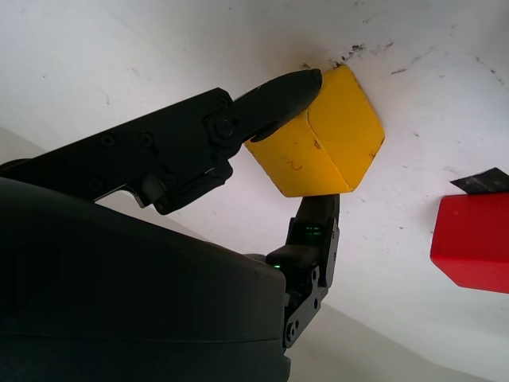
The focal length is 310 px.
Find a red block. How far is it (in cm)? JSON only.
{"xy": [471, 236], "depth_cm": 18.1}
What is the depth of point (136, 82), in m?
0.253
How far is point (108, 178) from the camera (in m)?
0.073
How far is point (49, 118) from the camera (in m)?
0.424
